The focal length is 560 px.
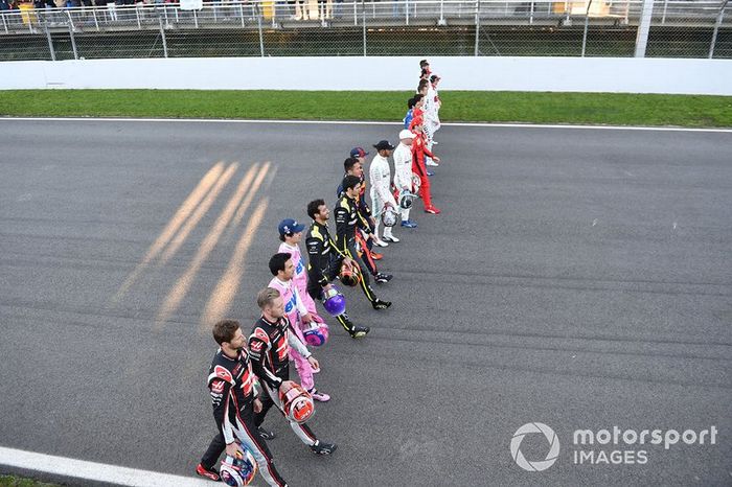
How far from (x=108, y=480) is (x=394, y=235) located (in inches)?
232

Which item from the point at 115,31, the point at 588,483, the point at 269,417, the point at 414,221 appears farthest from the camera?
the point at 115,31

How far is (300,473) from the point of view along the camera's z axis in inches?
204

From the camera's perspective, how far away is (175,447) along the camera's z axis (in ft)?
18.1

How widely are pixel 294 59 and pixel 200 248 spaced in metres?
12.7

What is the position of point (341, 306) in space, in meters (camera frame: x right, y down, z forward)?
(-0.28, 0.72, 6.33)

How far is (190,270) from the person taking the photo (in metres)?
8.88

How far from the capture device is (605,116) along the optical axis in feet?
53.3

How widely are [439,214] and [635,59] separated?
11.7 m

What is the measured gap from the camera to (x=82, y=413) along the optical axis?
6.04 m

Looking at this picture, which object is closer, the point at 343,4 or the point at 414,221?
the point at 414,221

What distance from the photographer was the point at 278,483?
4.83 metres

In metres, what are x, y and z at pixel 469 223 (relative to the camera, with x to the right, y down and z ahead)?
(1.87, -0.37, 10.12)

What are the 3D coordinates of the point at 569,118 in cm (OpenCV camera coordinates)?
(595, -365, 1628)

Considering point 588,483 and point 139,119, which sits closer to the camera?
point 588,483

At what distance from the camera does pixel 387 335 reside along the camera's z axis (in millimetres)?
7109

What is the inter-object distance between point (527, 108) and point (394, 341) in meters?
12.5

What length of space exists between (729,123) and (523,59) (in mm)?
6526

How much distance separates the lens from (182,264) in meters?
9.06

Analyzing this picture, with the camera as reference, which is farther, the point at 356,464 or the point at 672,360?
the point at 672,360

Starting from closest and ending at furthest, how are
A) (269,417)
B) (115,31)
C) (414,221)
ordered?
1. (269,417)
2. (414,221)
3. (115,31)

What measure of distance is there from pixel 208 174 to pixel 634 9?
50.7 ft

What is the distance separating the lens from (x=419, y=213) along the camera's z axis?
34.7ft
